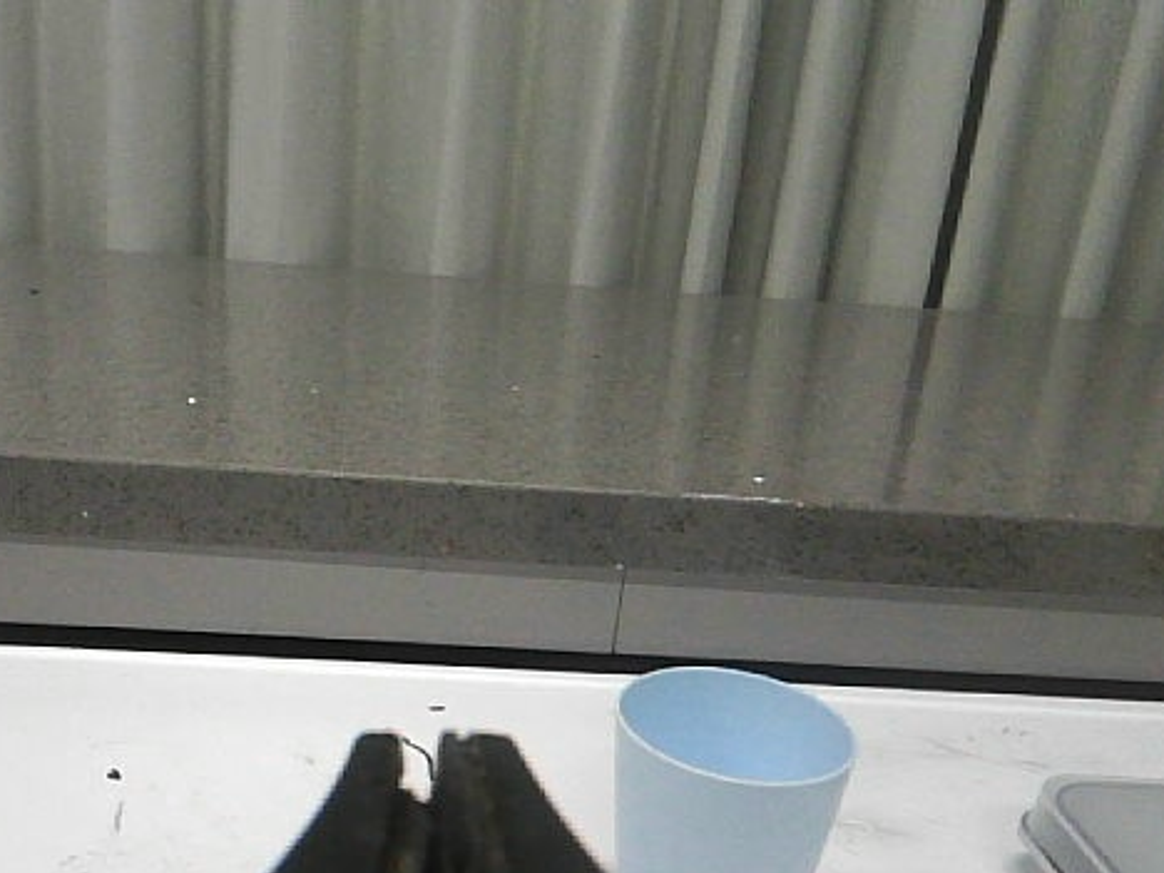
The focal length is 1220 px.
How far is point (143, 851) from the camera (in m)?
0.441
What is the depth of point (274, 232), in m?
1.129
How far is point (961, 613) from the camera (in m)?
0.604
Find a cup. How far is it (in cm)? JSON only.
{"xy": [729, 856], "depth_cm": 37.4}
